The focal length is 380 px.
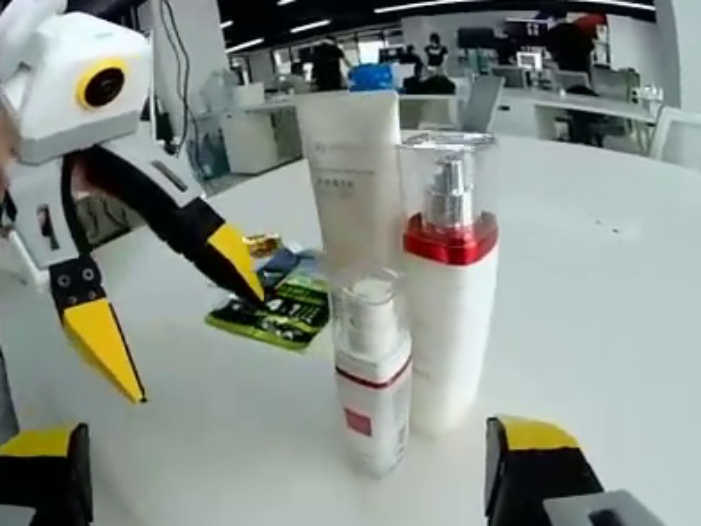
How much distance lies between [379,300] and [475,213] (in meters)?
0.057

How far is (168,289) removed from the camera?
402 mm

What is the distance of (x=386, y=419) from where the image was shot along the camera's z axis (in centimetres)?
16.1

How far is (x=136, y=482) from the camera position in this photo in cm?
18.0

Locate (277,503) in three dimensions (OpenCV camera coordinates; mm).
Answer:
(-35, 134, 175)

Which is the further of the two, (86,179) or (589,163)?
(589,163)

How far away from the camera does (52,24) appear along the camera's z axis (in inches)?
4.02

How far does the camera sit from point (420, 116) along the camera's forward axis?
273.6 centimetres

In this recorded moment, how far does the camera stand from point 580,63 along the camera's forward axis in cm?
312.9

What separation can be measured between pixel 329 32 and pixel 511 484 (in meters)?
5.886

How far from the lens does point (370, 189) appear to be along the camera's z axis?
17.7 centimetres

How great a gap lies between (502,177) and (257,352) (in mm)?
553

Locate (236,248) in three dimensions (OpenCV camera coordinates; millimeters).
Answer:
(-65, -8, 207)

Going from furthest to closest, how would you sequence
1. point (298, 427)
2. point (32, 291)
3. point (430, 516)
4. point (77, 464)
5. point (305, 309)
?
point (32, 291) → point (305, 309) → point (298, 427) → point (430, 516) → point (77, 464)

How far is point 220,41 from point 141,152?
487.4 centimetres

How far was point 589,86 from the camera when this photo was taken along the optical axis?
2.762m

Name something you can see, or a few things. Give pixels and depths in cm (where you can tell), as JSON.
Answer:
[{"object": "small clear-capped bottle", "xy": [373, 375]}, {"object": "tall white tube", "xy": [350, 179], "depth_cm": 18.0}, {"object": "green-black packet", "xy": [284, 309], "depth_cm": 34.2}]

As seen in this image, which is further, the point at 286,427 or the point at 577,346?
the point at 577,346
